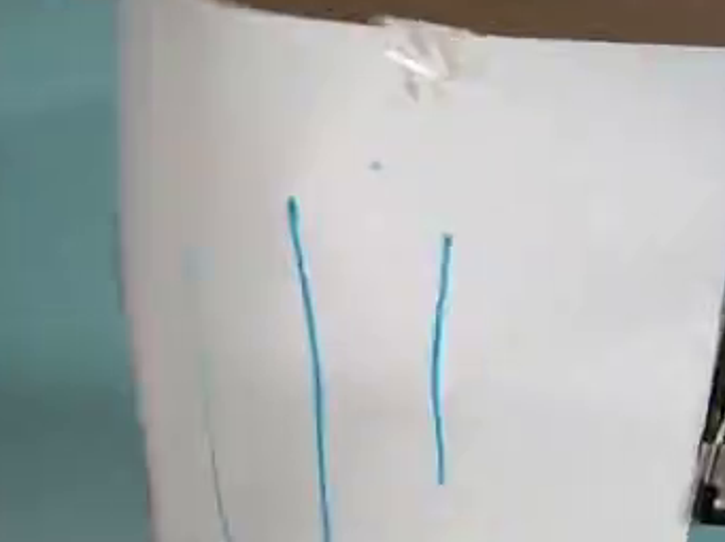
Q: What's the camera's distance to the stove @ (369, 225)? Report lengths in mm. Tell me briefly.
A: There isn't a stove in this view.
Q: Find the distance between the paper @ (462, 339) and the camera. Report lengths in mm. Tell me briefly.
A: Approximately 282 millimetres.
